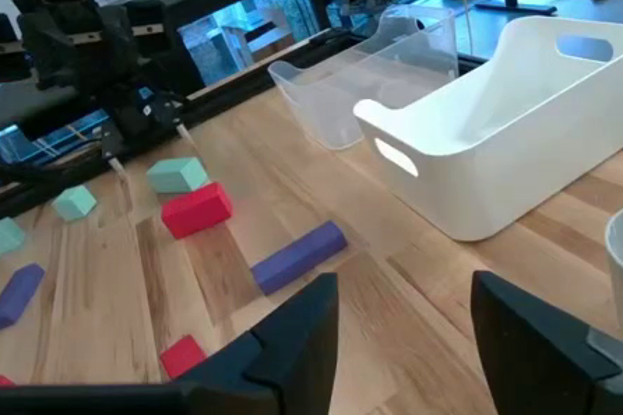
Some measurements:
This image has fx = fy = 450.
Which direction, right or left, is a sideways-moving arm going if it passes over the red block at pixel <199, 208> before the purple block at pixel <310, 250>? right
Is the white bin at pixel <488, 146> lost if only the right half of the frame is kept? no
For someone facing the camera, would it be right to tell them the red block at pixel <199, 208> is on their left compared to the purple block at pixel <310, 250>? no
